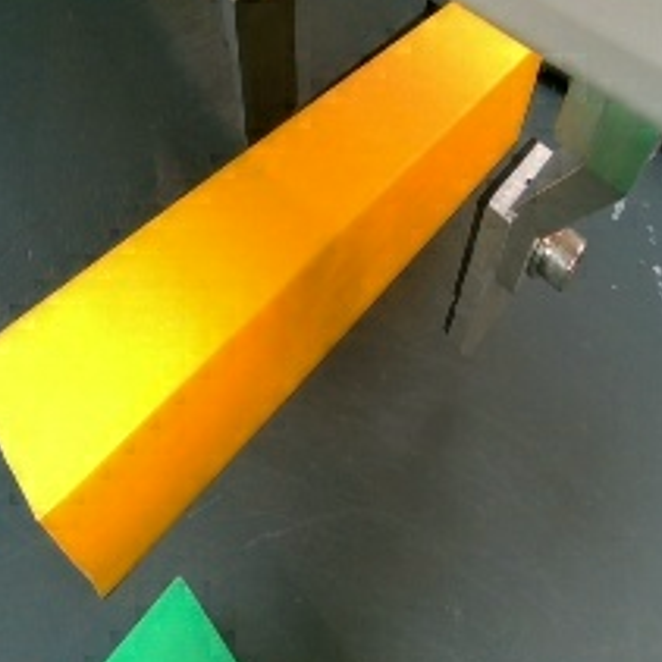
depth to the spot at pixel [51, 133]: 0.146 m
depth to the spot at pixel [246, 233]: 0.125 m
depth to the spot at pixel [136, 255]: 0.119 m
